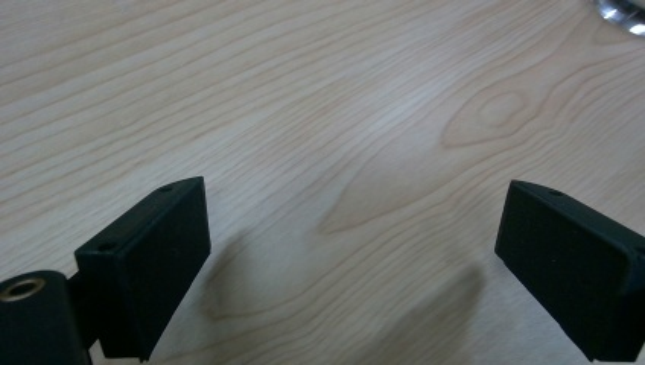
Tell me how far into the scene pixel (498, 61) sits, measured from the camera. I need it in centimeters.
The depth is 14.4 cm.
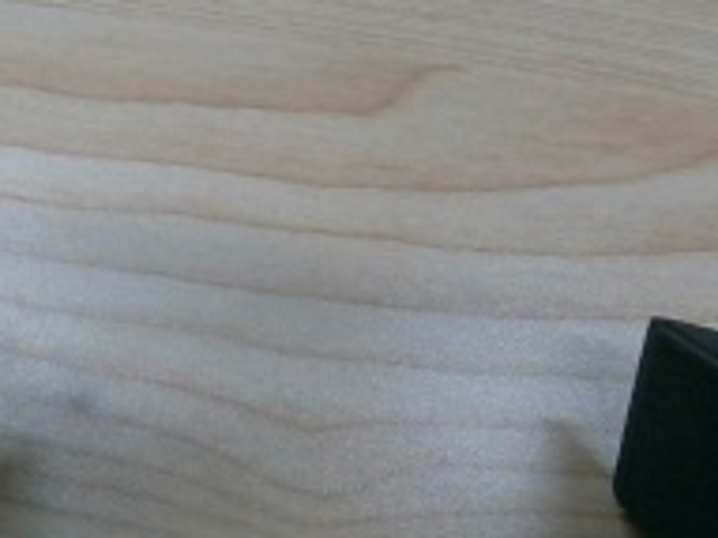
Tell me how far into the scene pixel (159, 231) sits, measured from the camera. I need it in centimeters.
The depth is 11.4 cm.
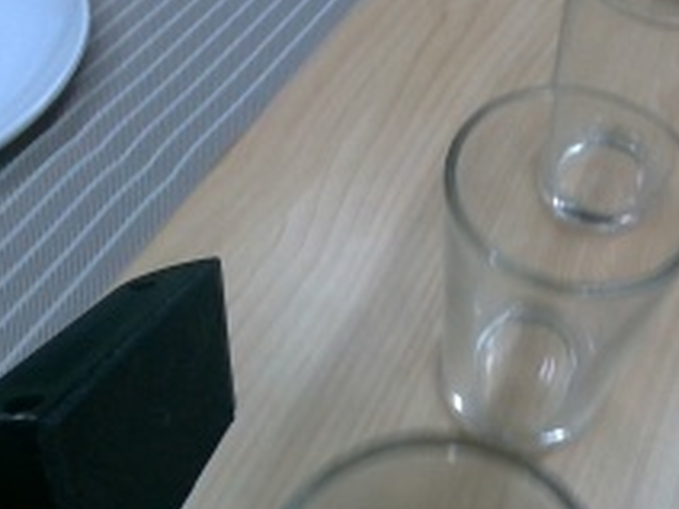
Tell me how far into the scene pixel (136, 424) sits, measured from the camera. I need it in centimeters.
The depth is 7.7 cm.
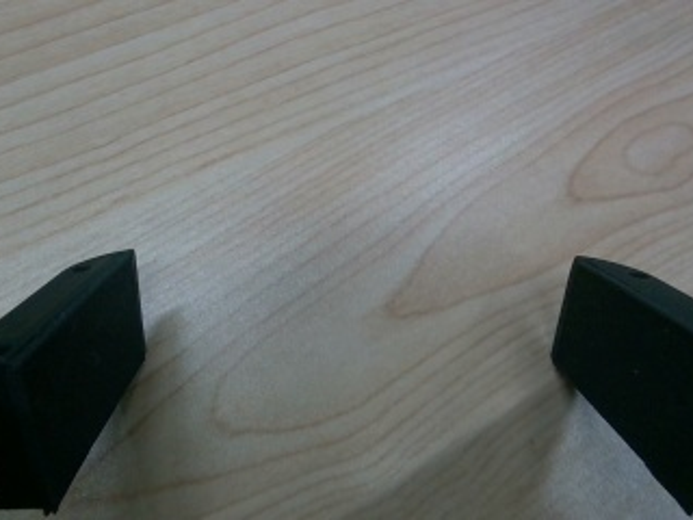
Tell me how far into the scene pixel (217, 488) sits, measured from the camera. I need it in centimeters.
The depth is 8.7 cm.
